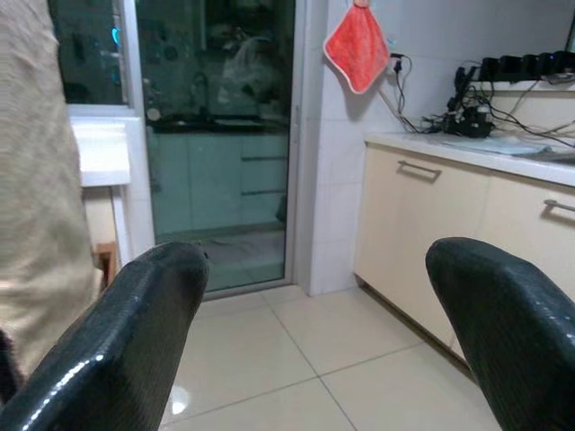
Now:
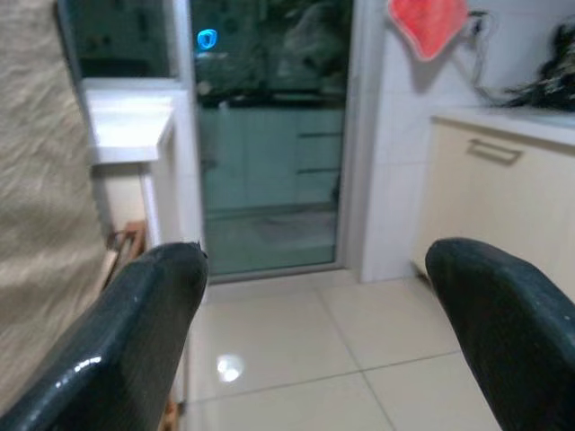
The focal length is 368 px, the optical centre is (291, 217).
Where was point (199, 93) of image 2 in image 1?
[148, 119]
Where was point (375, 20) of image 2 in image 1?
[313, 57]
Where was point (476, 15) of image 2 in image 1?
[396, 57]
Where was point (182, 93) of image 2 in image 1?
[135, 120]
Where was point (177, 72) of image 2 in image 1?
[129, 99]
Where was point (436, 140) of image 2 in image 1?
[369, 162]
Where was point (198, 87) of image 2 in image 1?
[147, 113]
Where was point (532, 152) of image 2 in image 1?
[448, 171]
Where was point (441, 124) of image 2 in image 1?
[373, 148]
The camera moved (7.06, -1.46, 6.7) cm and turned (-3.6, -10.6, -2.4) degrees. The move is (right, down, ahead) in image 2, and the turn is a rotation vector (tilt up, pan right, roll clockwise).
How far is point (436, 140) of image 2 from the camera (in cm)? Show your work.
Same point in image 1: (369, 162)
Lens distortion: small
With the camera's turn undone = (369, 162) rotated by (3.6, 10.6, 2.4) degrees = (448, 139)
Parallax in x = 448 − 436 = 12 px
Pixels from centre = 448 − 291 = 157 px
Depth = (focal length × move right − pixels from centre × move ahead) ÷ parallax = (368 × 7.06 − 157 × 6.7) ÷ 12 = (2598.08 − 1051.9) ÷ 12 = 1546.18 ÷ 12 = 128.8 cm
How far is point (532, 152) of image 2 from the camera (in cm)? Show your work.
Same point in image 1: (448, 171)
Lens distortion: small
With the camera's turn undone = (448, 171) rotated by (3.6, 10.6, 2.4) degrees = (541, 150)
Parallax in x = 541 − 532 = 9 px, too small to triangulate
Estimated depth ≈ 95.5 cm
